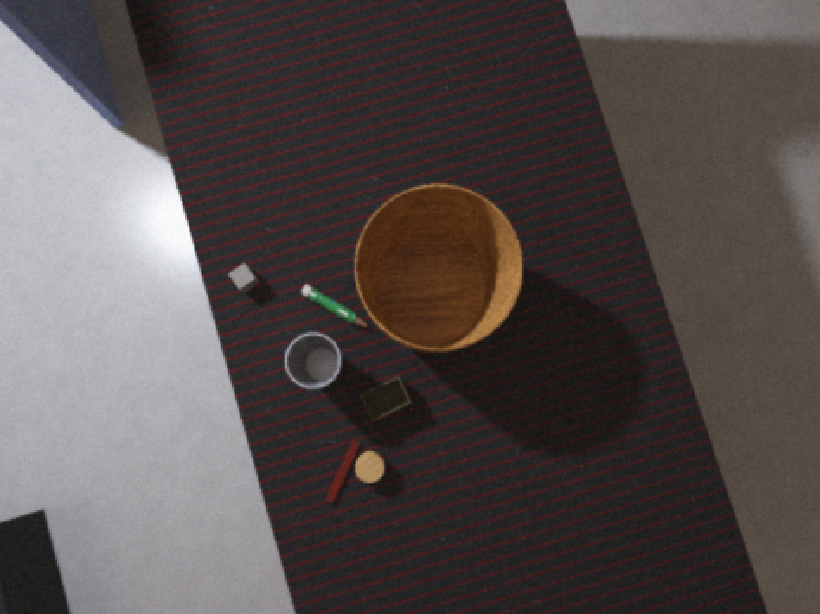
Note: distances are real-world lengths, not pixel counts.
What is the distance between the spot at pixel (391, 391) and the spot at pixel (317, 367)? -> approx. 5.3 inches
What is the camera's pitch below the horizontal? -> approx. 81°
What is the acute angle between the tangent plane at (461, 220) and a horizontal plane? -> approx. 81°
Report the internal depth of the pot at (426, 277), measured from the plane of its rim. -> approx. 6.9 inches
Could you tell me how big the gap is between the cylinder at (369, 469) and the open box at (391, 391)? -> approx. 2.1 inches
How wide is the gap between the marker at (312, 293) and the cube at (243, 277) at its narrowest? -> approx. 3.0 inches
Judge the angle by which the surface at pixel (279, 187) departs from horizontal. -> approx. 0°
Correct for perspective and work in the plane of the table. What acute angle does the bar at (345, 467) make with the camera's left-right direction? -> approx. 65°
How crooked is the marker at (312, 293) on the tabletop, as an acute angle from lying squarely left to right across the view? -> approx. 31°
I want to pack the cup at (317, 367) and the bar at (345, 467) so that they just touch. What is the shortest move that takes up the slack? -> approx. 4.2 inches
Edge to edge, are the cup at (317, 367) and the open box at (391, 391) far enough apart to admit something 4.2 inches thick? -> no
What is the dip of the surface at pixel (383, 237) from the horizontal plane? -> approx. 81°
